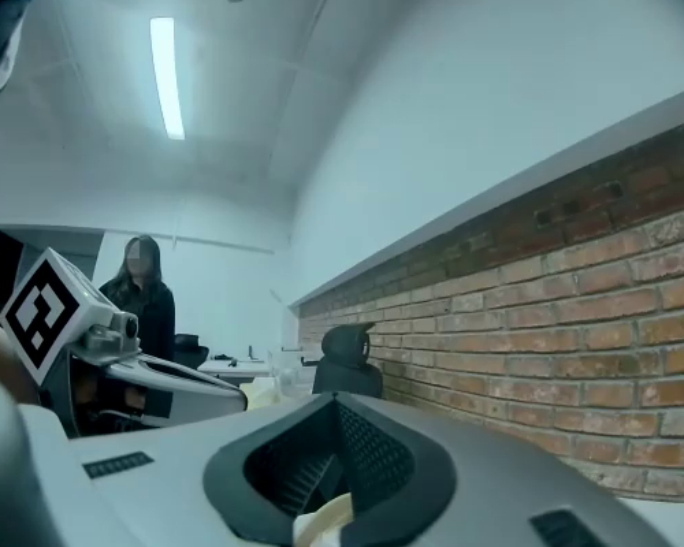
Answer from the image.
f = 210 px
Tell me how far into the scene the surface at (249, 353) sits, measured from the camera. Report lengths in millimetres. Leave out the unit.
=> 2202
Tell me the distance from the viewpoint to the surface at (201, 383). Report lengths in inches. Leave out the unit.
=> 4.7
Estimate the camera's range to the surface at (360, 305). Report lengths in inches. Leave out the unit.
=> 45.1
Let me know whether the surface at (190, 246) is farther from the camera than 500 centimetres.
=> no
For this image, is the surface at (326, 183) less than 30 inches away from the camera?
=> no
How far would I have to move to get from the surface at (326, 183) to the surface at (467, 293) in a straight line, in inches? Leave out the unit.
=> 53.8
